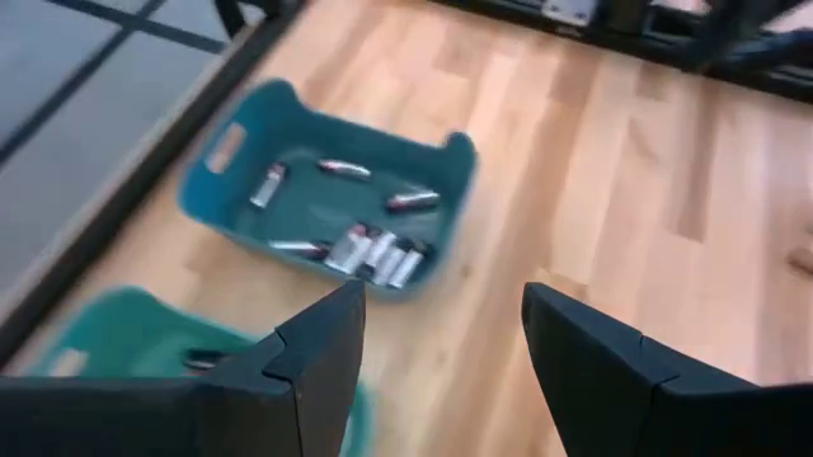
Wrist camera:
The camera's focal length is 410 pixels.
Question: How far forward, along the gripper's axis, is the teal bin at (288, 135) from the tips of the jaws? Answer in a sentence.
Answer: That'd be 0.296 metres.

Question: fingertips—the battery at (275, 175) distance? Tell me briefly.
Answer: Looks like 0.310 metres.

Question: Shift the hand to face the teal bin at (288, 135): how much over and up or down? Answer in a sentence.
Answer: Go 0.124 metres left and 0.010 metres up.

